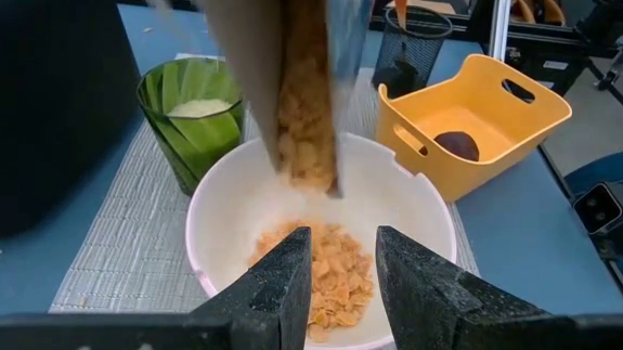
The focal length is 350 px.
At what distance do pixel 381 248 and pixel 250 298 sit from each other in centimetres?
4.7

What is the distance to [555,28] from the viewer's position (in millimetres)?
706

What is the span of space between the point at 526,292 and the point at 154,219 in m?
0.352

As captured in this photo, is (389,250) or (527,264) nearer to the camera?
(389,250)

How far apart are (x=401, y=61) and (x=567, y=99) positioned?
2.260m

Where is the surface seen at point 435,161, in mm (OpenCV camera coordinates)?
(118, -12, 335)

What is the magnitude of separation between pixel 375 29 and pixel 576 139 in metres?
1.814

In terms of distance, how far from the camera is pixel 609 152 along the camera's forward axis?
1832mm

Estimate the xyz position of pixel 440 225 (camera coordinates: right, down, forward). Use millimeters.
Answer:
(95, 37, 255)

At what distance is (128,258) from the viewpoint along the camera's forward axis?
30.1cm

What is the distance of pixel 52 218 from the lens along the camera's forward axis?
32.3 cm

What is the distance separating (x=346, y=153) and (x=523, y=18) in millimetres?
1019

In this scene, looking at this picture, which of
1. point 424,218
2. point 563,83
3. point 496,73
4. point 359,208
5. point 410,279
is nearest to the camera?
point 410,279

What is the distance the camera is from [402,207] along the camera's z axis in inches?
11.51

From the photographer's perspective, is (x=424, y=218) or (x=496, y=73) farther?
(x=496, y=73)

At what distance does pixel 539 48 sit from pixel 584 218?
0.446m

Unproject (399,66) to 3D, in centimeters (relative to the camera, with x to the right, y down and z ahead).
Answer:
(11.8, -14.5, 47.2)

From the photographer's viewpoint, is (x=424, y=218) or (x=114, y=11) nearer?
(x=424, y=218)

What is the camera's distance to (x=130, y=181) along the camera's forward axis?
0.361m

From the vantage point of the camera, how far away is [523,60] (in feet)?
2.263

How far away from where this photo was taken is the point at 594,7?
2.175 ft

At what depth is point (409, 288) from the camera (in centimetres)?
7.9

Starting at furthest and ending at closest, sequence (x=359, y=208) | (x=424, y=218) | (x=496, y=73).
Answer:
(x=496, y=73) → (x=359, y=208) → (x=424, y=218)
